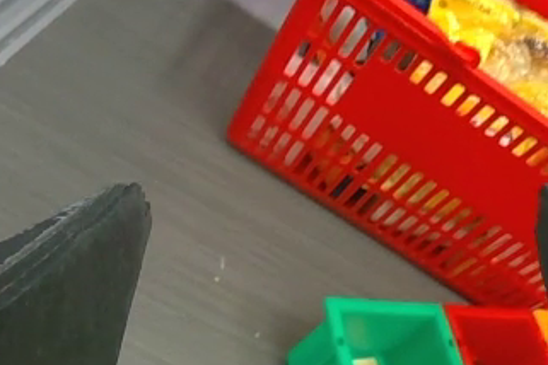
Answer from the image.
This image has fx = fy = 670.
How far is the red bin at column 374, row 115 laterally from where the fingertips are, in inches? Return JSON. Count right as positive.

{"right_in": 0.9}

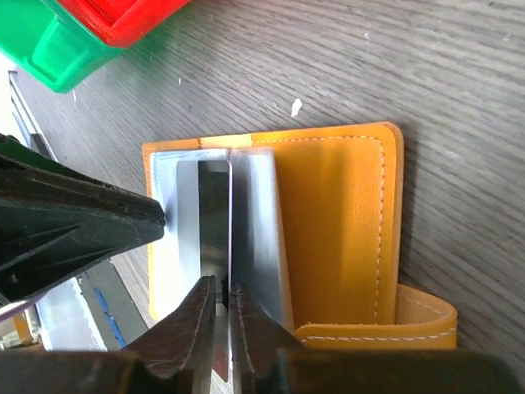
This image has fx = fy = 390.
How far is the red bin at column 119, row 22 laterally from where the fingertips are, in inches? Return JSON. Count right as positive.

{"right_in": -1.5}

